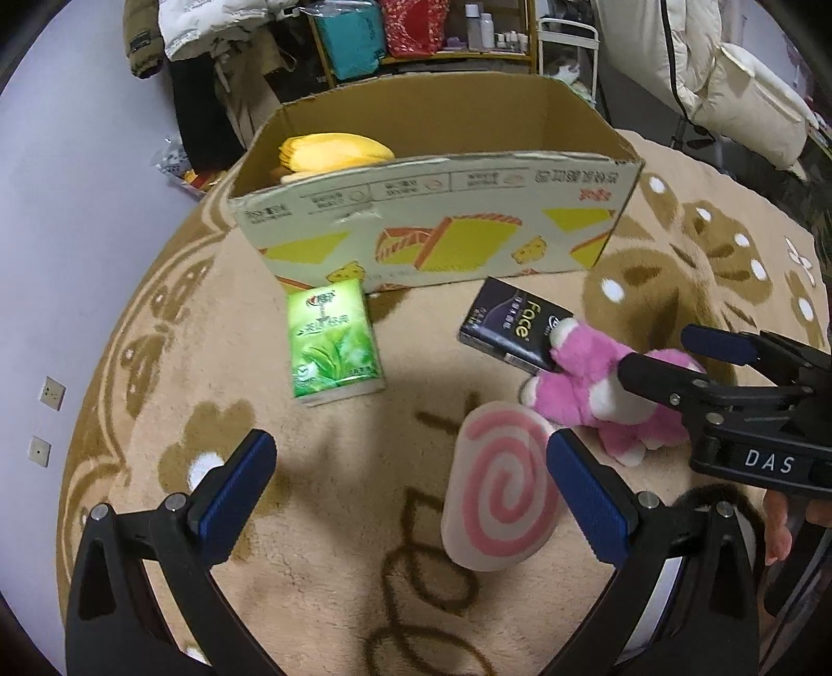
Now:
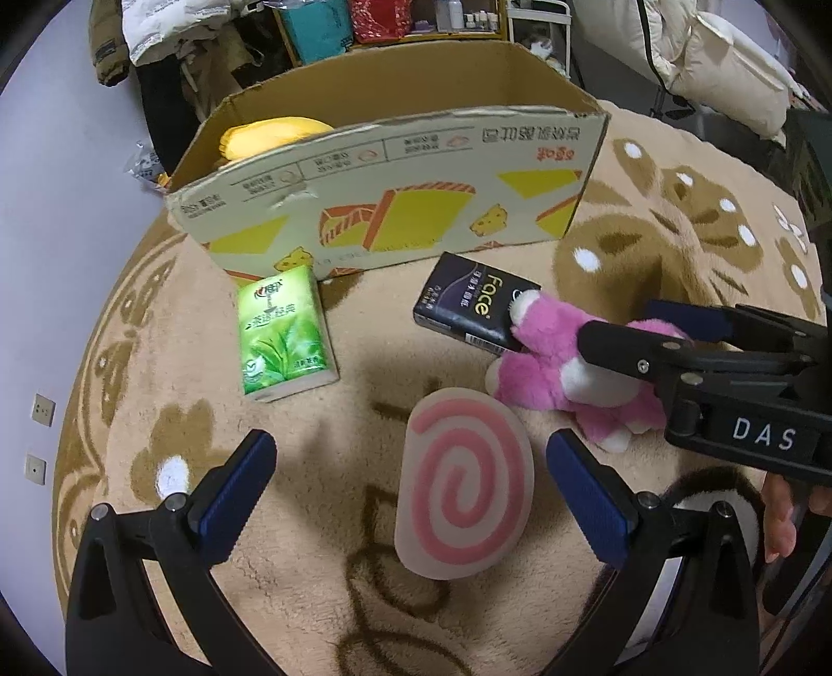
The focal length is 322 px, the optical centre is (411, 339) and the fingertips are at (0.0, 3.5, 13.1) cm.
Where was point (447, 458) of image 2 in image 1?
[496, 463]
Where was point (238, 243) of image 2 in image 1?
[295, 252]
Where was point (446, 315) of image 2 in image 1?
[490, 336]
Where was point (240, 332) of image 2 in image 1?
[291, 337]
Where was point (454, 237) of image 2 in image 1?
[496, 263]
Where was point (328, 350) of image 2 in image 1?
[377, 360]
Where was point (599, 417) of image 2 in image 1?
[620, 433]
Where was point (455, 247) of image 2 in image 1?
[496, 272]
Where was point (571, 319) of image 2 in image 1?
[603, 345]
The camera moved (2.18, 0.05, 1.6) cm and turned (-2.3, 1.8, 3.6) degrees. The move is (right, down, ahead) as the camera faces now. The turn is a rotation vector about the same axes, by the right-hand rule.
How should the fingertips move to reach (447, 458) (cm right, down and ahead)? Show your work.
Match in image 1: (496, 463)
Lens distortion: too large to triangulate
Depth by eye ~ 11.7 cm
Right of the camera ~ 1.4 cm
Down from the camera ~ 4.6 cm
Offset = (right, down, depth) - fingertips = (1.4, 4.6, 11.7) - (0.0, 3.5, 13.1) = (1.4, 1.1, -1.4) cm
Between the fingers? yes
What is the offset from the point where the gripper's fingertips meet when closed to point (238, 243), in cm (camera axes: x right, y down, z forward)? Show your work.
Match in image 1: (295, 252)
Lens distortion: too large to triangulate
Depth by eye ~ 16.5 cm
Right of the camera ~ -10.3 cm
Down from the camera ~ -5.7 cm
Offset = (right, down, depth) - fingertips = (-10.3, -5.7, 16.5) - (0.0, 3.5, 13.1) = (-10.3, -9.2, 3.4) cm
Between the fingers? no
